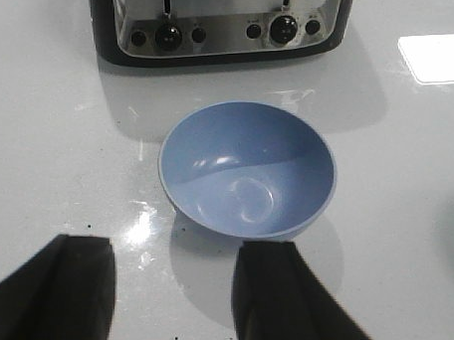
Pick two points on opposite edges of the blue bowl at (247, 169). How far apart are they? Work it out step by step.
Physical size: about 13.3 cm
Edges: (159, 167), (334, 172)
Apparent size = sqrt((334 - 159)^2 + (172 - 167)^2) = 175 px
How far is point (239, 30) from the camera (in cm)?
48.5
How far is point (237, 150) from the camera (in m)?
0.431
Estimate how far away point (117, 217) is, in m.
0.410
